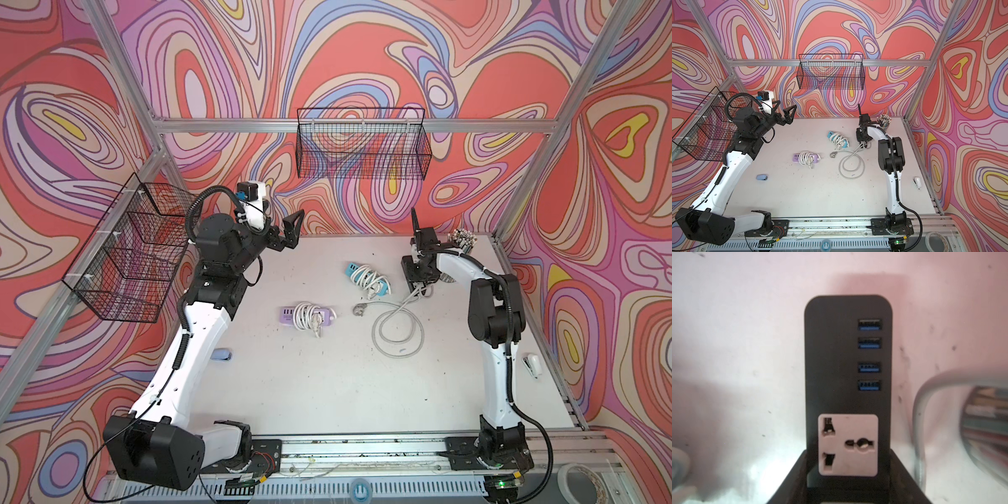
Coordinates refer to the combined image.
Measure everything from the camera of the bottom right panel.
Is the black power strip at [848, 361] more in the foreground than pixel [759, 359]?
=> Yep.
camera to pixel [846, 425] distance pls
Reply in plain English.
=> Pixel [846, 425] lies at roughly 7.8 centimeters from the camera.
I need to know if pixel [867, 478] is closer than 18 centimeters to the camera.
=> Yep.
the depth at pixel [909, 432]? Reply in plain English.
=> The camera is separated from pixel [909, 432] by 10.9 centimeters.
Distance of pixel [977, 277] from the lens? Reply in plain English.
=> From the viewpoint of this photo, pixel [977, 277] is 10.0 centimeters away.
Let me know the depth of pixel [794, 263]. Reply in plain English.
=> Pixel [794, 263] appears at a camera distance of 10.4 centimeters.
